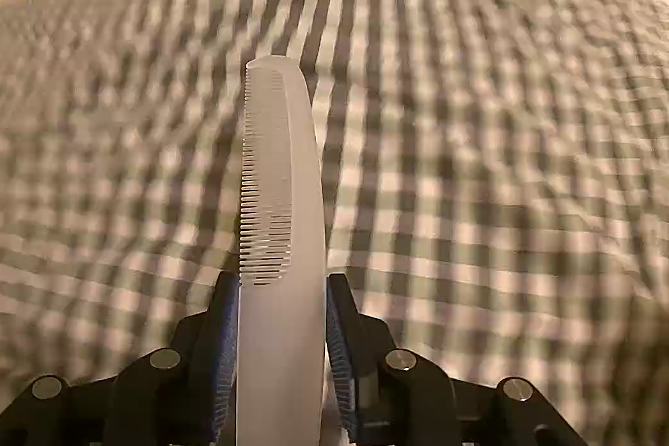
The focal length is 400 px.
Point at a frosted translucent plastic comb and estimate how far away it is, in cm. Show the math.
Pixel: (283, 253)
Edges: (239, 275), (326, 277)
Size in pixels = sqrt((326 - 239)**2 + (277 - 275)**2) = 87 px
Actual size ~ 2.7 cm
Depth = focal length * actual size / size in pixels = 400 * 2.7 / 87 = 12.4 cm
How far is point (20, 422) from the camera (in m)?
0.053
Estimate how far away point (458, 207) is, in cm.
17.0
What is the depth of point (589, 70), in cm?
19.8
